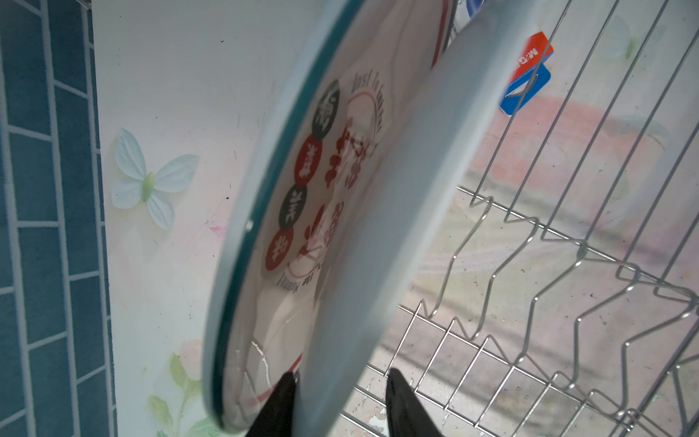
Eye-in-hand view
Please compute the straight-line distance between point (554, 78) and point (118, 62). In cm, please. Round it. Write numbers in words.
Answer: forty-four centimetres
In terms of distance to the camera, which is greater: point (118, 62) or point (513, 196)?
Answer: point (118, 62)
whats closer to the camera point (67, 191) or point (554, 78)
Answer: point (554, 78)
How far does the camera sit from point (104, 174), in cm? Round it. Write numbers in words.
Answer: twenty-eight centimetres
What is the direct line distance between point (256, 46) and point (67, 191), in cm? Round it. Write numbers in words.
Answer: twenty-eight centimetres
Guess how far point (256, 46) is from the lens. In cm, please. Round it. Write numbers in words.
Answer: twenty-five centimetres
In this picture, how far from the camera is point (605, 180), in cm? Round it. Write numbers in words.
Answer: twenty-one centimetres
